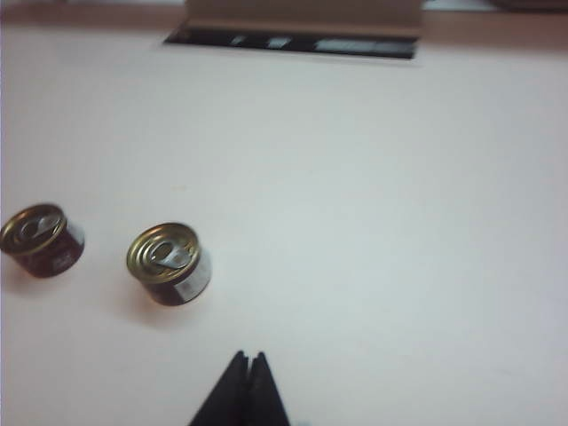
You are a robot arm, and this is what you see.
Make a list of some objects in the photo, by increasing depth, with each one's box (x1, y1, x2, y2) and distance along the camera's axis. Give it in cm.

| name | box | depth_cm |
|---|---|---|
| small tin can | [126, 223, 211, 306] | 29.8 |
| small tin can | [0, 204, 84, 278] | 32.8 |

